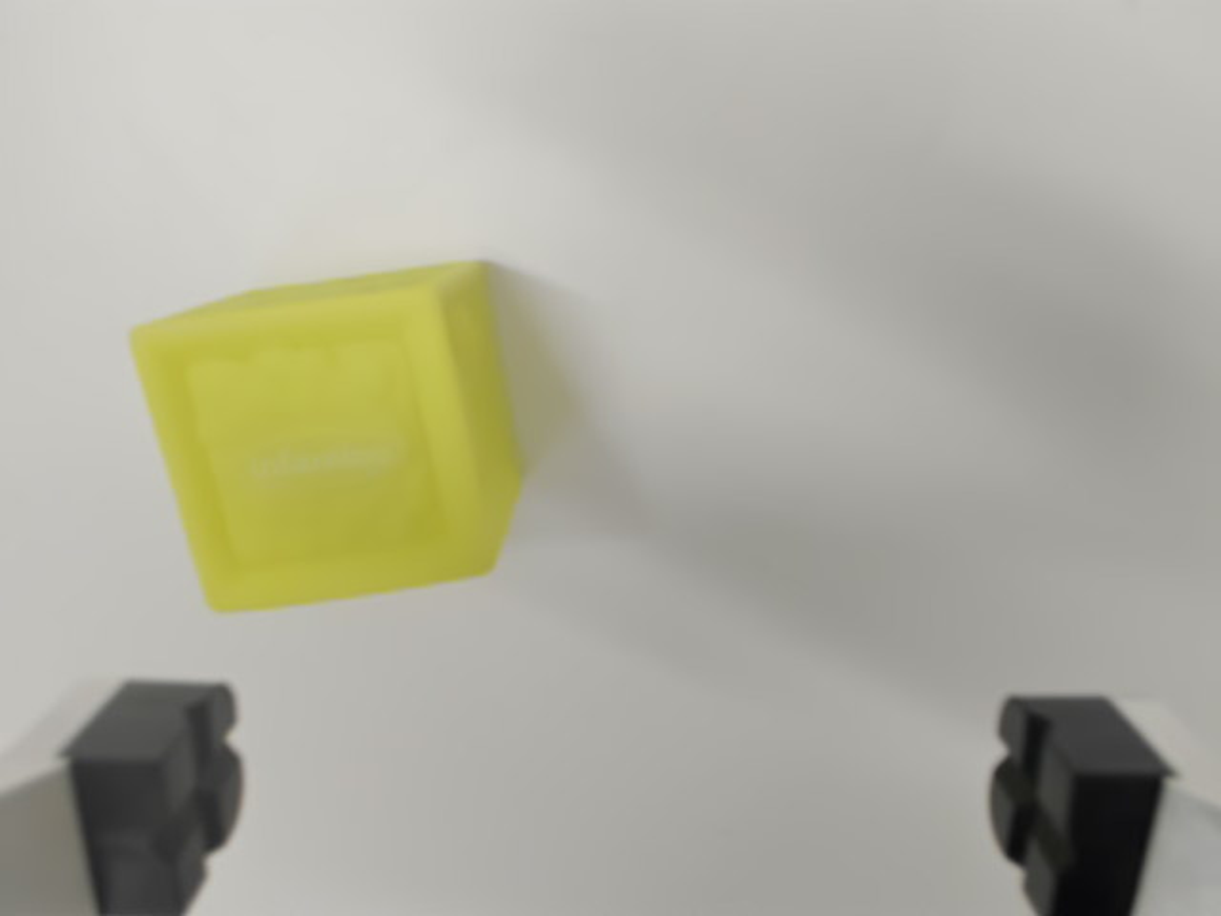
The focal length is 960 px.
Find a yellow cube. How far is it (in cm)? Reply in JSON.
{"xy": [332, 418], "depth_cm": 17.4}
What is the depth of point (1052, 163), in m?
0.210
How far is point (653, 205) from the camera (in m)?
0.213
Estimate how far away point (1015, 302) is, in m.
0.218
